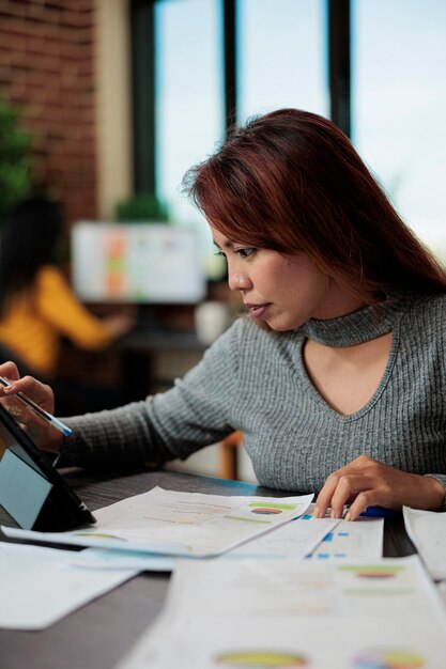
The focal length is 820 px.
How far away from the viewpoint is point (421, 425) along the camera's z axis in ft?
4.14

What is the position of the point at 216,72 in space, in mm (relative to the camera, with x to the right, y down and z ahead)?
(-32, -1330, 4164)

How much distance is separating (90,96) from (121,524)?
3.78 meters

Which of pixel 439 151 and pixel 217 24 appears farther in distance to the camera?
pixel 217 24

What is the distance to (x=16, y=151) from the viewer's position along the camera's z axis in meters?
3.94

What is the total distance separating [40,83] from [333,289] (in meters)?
3.34

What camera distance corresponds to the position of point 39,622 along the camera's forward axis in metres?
0.71

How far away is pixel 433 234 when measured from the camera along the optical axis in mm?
3369

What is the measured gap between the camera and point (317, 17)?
12.4 ft

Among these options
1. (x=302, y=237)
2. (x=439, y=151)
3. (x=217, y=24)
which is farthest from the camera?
(x=217, y=24)

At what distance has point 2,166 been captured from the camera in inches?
152

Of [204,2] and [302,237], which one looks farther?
[204,2]

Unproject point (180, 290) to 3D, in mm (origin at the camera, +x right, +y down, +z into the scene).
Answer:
(-210, -217, 4027)

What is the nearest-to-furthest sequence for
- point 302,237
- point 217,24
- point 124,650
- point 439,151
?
point 124,650
point 302,237
point 439,151
point 217,24

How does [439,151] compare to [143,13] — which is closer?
[439,151]

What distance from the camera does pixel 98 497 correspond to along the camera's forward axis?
1160mm

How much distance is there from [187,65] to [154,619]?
3949 mm

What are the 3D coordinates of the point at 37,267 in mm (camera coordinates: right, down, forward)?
(-777, -281, 3451)

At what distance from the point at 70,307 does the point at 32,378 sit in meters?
2.26

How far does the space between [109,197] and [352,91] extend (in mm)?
1472

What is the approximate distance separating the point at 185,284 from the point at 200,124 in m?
0.88

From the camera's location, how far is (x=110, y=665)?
2.06 feet

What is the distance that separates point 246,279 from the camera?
4.12 feet
